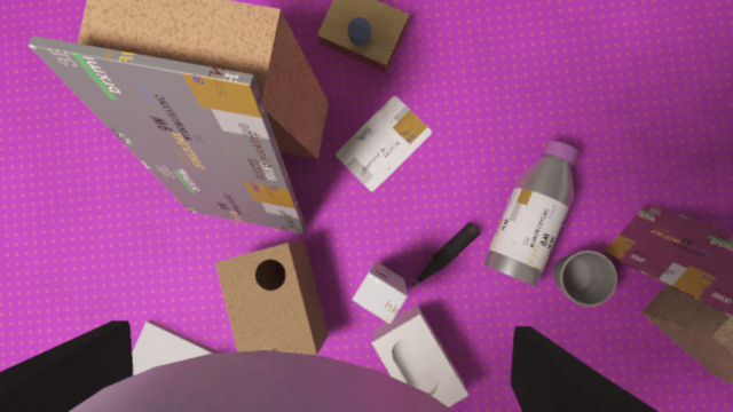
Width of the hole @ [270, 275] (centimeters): 3
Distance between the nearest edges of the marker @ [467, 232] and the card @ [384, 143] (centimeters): 9
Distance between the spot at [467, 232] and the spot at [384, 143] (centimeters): 12
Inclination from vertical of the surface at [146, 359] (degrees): 90
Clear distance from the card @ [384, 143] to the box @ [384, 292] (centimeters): 7
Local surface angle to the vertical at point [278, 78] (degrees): 0
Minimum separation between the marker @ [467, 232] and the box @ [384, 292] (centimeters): 1
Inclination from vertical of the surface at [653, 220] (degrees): 30
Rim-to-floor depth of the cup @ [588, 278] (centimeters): 4
